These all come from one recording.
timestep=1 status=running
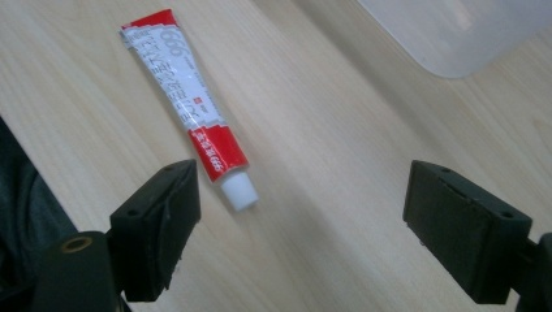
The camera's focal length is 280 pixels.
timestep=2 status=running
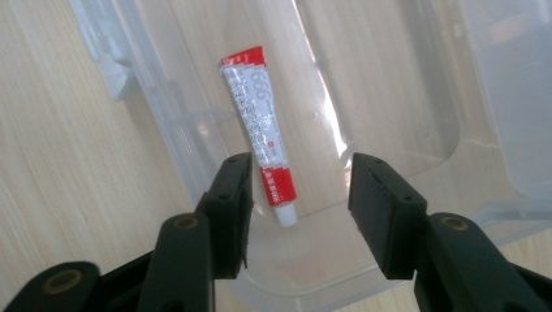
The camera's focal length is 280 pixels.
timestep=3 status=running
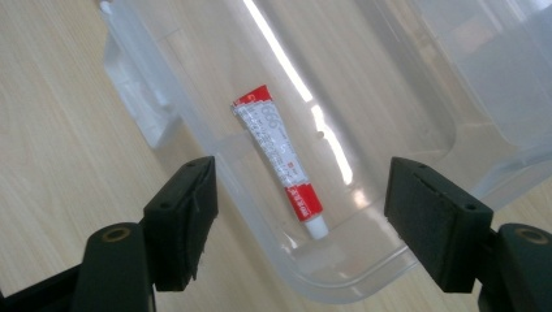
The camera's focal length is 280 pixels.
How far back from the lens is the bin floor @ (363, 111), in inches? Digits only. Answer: 9.3
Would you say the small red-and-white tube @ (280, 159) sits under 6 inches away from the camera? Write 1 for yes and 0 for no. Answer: 0
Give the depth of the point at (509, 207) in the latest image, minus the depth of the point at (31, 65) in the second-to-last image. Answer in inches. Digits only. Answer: 1.7
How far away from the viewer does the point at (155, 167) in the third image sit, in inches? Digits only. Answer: 9.1
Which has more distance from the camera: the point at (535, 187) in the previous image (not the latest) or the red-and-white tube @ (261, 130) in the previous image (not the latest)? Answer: point at (535, 187) in the previous image (not the latest)
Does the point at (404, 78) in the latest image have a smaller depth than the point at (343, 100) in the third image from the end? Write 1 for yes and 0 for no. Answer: 0
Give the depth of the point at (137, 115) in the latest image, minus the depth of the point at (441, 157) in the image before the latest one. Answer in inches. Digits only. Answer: -1.5
